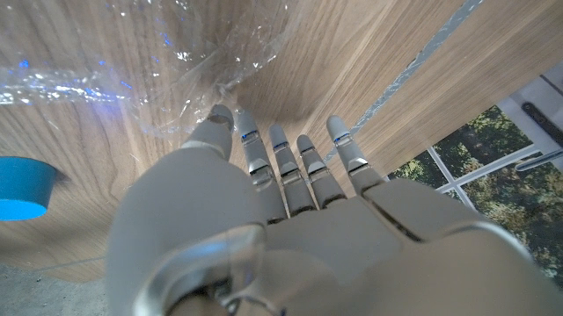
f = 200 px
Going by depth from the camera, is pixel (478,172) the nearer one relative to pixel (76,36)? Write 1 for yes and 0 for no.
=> 0
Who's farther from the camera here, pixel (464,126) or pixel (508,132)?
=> Pixel (464,126)
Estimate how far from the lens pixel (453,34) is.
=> 7.1 inches
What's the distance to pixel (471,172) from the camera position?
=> 14.0 inches
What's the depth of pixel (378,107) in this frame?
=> 9.5 inches
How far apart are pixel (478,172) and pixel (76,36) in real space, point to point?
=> 20.9 inches
